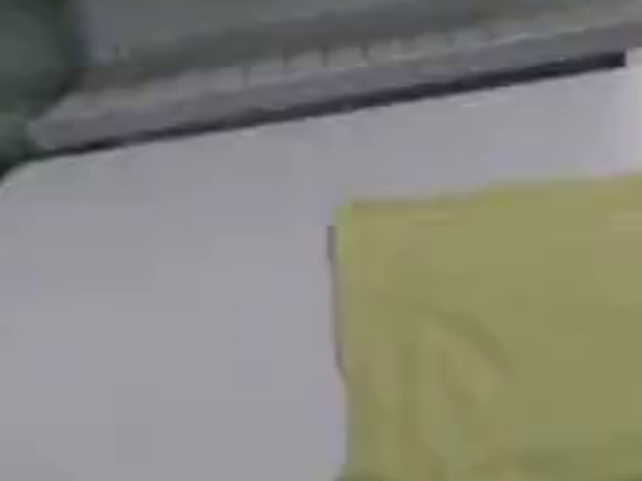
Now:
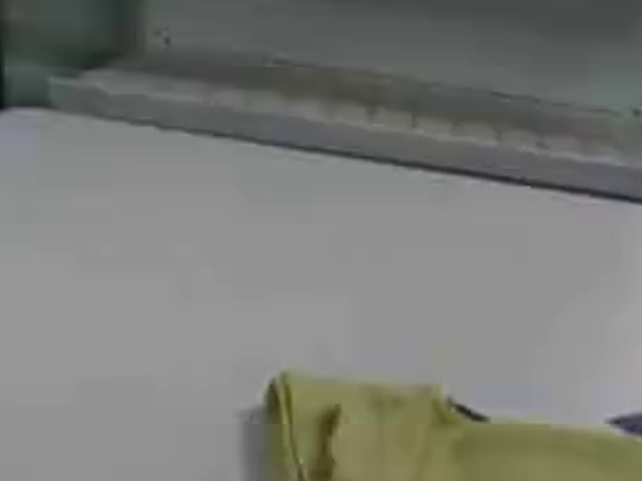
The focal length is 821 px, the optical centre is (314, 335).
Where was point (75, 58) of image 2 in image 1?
[42, 95]
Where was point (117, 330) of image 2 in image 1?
[187, 330]
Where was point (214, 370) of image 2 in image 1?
[274, 336]
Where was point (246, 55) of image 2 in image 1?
[193, 39]
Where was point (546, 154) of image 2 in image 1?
[499, 43]
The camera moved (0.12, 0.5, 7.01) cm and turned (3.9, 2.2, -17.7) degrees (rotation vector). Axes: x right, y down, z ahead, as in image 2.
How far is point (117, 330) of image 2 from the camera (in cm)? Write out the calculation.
Match in image 1: (187, 330)
Lens distortion: small
With the camera's turn undone = (187, 330) rotated by (-3.9, -2.2, 17.7) degrees = (154, 342)
Shift in x = 154 - 117 = 37 px
Pixels from centre = 154 - 314 = -160 px
Depth = (focal length * move right - pixels from centre * move ahead) / shift = (821 * 0.12 - (-160) * 7.01) / 37 = (98.52 - (-1121.6)) / 37 = 1220.12 / 37 = 33.0 cm
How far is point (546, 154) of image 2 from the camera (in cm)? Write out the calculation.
Match in image 1: (499, 43)
Lens distortion: small
With the camera's turn undone = (499, 43) rotated by (-3.9, -2.2, 17.7) degrees = (533, 169)
Shift in y = 169 - 154 = 15 px
Pixels from centre = 169 - 335 = -166 px
Depth = (focal length * move down - pixels from centre * move ahead) / shift = (821 * 0.5 - (-166) * 7.01) / 15 = (410.5 - (-1163.66)) / 15 = 1574.16 / 15 = 104.9 cm
